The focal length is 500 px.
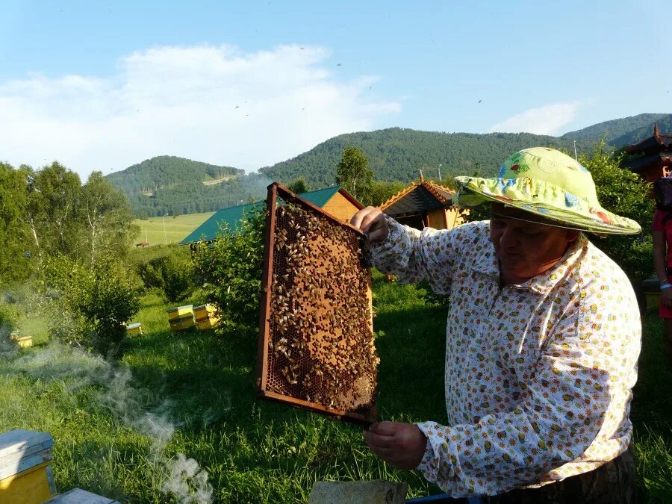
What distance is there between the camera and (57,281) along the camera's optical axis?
1212 cm

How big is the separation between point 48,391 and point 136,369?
1.64 metres

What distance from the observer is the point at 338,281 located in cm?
246

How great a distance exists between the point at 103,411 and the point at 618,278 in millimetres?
7243

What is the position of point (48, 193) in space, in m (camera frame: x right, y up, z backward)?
(-22.36, 4.52, -39.03)

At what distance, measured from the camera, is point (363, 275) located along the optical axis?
2604mm

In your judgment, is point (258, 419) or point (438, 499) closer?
point (438, 499)

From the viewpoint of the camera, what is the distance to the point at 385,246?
2418 millimetres

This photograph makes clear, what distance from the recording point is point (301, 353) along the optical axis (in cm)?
214

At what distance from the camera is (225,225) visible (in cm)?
959

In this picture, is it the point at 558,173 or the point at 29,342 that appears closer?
the point at 558,173

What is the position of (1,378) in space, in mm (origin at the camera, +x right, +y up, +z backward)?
(-6250, -2374, -9398)

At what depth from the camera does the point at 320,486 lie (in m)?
2.19

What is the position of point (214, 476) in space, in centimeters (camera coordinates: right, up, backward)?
(-111, -205, -459)

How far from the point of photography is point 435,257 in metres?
2.32

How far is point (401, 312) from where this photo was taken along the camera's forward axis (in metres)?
12.4

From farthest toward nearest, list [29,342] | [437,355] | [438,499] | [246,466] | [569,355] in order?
1. [29,342]
2. [437,355]
3. [246,466]
4. [438,499]
5. [569,355]

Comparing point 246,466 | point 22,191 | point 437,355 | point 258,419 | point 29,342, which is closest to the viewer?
point 246,466

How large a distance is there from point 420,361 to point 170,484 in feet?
14.9

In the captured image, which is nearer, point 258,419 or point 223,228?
point 258,419

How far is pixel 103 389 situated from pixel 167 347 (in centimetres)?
331

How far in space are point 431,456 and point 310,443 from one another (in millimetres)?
3766

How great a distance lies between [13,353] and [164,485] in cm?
1202
